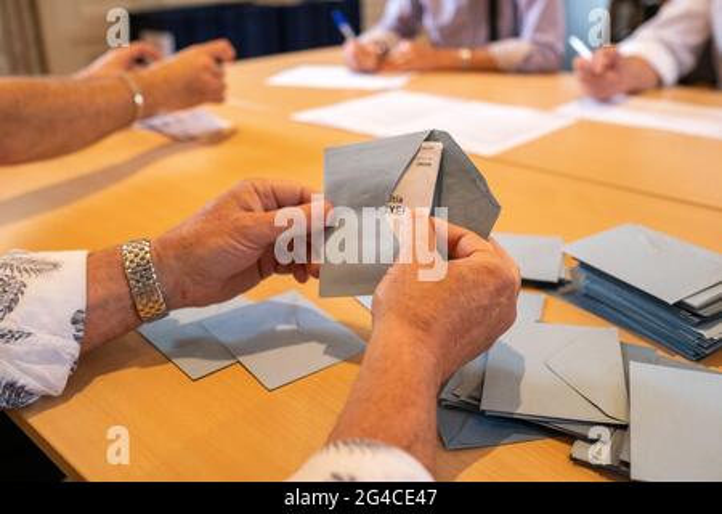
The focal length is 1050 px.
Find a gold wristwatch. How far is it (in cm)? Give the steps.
Location: (143, 280)
Endpoints: (132, 241), (154, 320)
Span in pixels = sqrt((154 - 132)^2 + (320 - 241)^2) = 82 px
True span: about 6.7 cm
Distance from the camera = focal length * true span / span in pixels = 1050 * 6.7 / 82 = 85.8 cm
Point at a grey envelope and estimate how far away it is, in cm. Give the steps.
Location: (377, 187)
Endpoints: (328, 232), (472, 163)
Span in pixels = sqrt((472 - 328)^2 + (232 - 163)^2) = 160 px
True span: about 12.6 cm
Distance from the camera = focal length * true span / span in pixels = 1050 * 12.6 / 160 = 82.7 cm
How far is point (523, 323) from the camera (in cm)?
87.5
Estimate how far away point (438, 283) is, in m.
0.762
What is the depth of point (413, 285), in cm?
76.5
